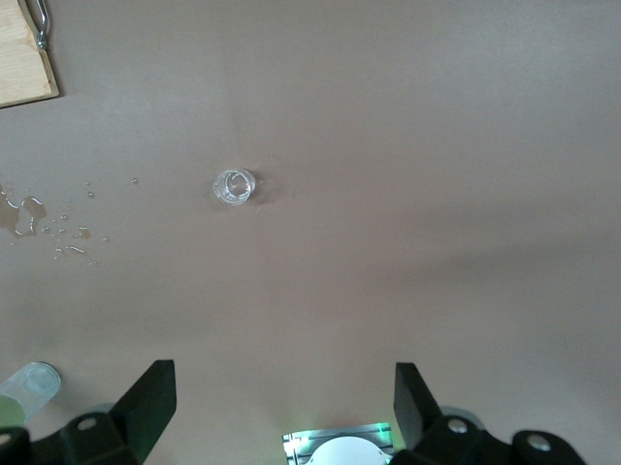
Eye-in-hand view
depth separation the point at 45,449 to the point at 305,23 - 415 millimetres
the point at 474,72 observed depth - 529 millimetres
estimated depth of the point at 249,380 - 656 millimetres
the point at 14,139 depth value - 554 millimetres
the point at 35,240 depth - 593 millimetres
